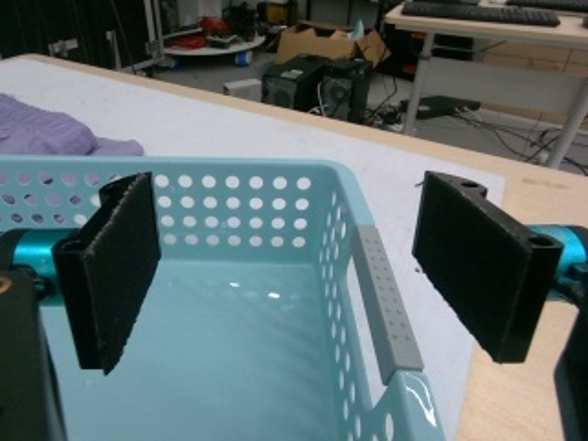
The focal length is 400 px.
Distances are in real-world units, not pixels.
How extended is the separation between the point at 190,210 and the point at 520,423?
0.223 m

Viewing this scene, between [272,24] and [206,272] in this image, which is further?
[272,24]

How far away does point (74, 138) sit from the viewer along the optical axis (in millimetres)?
372

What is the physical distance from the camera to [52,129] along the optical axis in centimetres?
37.2

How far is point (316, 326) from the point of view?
0.252 m

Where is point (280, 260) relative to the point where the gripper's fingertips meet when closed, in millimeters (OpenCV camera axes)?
(-8, 23, 181)

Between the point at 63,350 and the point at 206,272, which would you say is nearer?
the point at 63,350

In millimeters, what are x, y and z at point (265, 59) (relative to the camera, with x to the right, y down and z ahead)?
(-219, -1213, 2999)

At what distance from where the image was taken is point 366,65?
187.8cm

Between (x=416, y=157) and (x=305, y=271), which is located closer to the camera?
(x=305, y=271)

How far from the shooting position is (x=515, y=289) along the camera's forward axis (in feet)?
0.255

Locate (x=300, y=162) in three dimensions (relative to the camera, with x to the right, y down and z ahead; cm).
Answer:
(0.4, -3.7, 25.7)

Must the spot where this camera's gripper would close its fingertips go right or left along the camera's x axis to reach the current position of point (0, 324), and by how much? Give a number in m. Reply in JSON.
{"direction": "left", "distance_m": 0.041}

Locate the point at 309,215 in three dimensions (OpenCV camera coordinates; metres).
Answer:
(0.010, -0.003, 0.276)

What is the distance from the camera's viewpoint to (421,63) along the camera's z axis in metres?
1.668

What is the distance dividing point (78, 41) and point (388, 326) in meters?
1.662

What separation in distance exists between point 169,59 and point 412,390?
3038 millimetres

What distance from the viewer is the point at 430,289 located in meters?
0.286

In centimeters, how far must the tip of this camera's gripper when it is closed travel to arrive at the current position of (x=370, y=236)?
9.1

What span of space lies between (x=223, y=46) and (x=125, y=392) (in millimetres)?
2925

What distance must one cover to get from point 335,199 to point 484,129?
2.207 metres

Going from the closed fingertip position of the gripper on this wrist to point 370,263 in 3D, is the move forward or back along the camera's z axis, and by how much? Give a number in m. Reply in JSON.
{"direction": "forward", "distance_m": 0.065}

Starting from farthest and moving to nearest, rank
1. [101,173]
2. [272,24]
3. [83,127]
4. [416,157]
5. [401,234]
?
[272,24], [416,157], [83,127], [401,234], [101,173]

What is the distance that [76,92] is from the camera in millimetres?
551

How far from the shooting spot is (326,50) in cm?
244.9

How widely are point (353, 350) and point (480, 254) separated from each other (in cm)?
11.0

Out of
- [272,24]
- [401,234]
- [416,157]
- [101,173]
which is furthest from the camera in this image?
[272,24]
